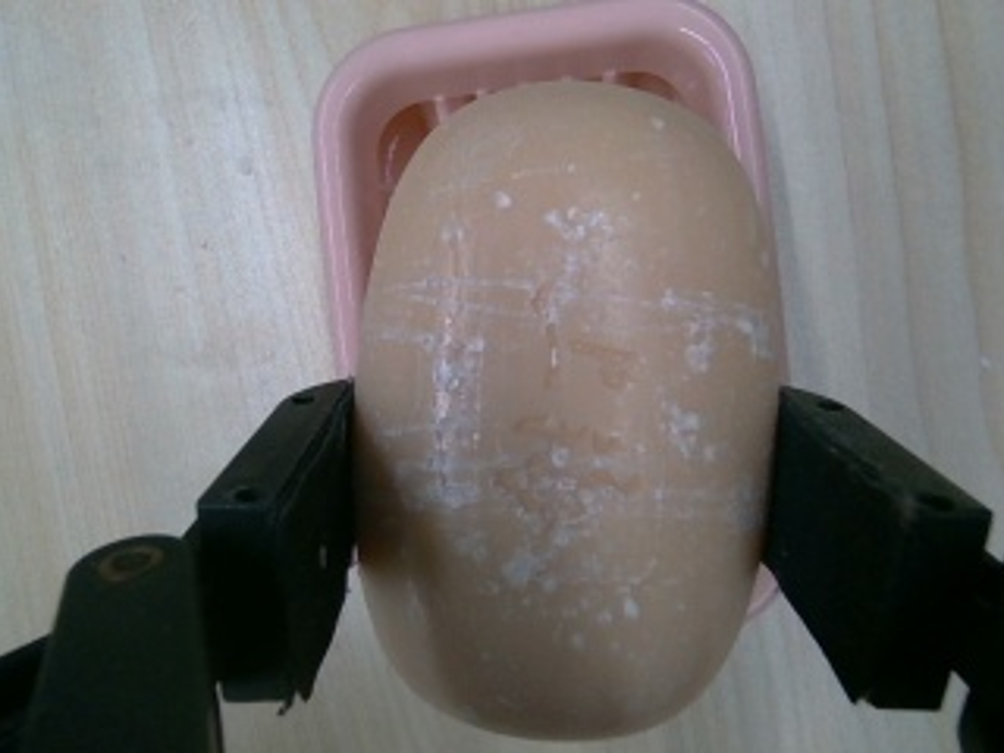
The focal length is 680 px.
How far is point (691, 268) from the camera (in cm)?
7.6
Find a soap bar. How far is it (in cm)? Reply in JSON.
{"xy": [569, 368], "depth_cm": 7.4}
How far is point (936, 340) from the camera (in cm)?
15.7
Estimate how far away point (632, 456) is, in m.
0.074
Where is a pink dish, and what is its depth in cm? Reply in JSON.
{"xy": [654, 45], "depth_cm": 12.8}
